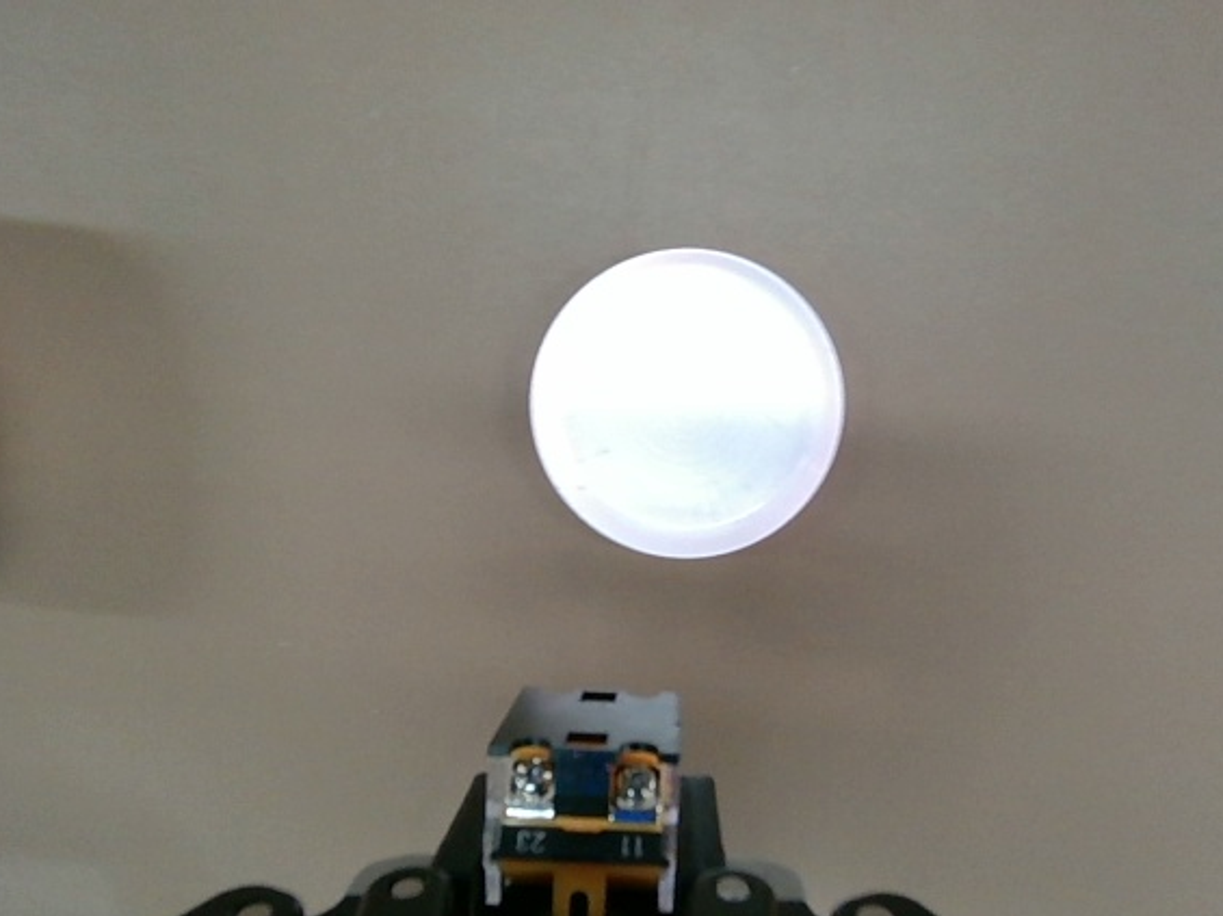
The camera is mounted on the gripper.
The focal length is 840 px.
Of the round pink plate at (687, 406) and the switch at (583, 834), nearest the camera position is the switch.
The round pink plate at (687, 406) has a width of 7 inches.
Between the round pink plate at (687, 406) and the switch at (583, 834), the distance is 16 inches.
